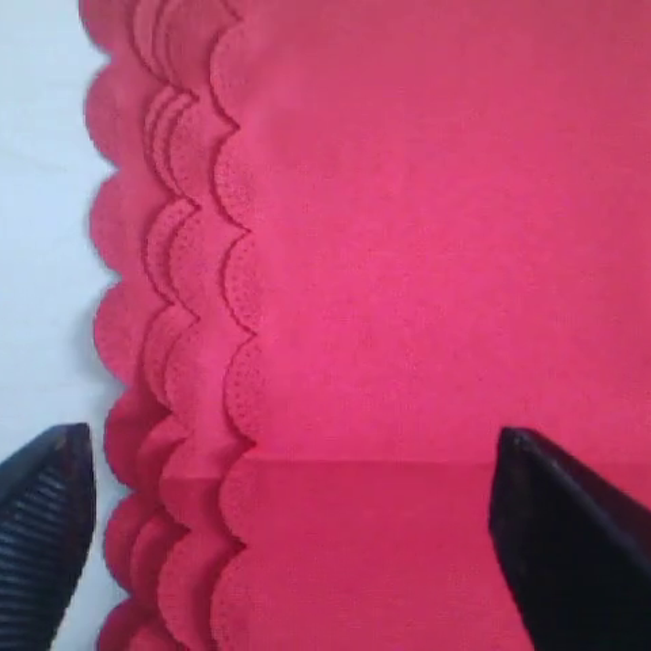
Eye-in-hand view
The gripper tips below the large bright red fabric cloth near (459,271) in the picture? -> yes
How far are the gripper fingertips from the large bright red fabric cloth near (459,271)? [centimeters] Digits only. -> 13.1
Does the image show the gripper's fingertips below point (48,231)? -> yes
